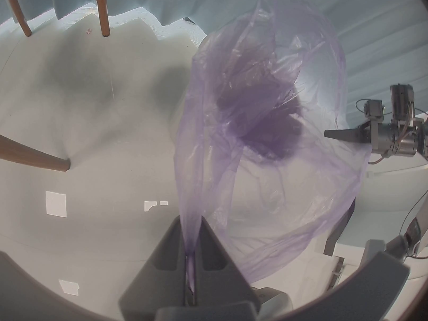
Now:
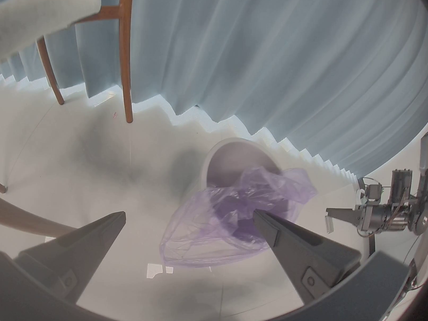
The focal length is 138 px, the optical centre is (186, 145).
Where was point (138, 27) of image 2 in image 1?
out of view
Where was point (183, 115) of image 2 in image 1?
[170, 26]
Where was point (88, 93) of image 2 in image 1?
[57, 14]
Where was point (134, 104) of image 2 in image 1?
[111, 17]
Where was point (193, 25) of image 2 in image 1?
out of view
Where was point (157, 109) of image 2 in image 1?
[139, 22]
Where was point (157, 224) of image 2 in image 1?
[143, 144]
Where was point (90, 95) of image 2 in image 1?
[59, 16]
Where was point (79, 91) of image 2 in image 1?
[48, 20]
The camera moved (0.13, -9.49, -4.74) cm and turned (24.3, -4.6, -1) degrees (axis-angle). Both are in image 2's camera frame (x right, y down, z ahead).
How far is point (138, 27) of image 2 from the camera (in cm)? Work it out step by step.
In image 1: out of view, so can't triangulate
Estimated depth ≈ 31.2 cm
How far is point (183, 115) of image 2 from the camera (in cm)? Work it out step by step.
In image 1: (170, 26)
Lens distortion: too large to triangulate
Estimated depth ≈ 63.2 cm
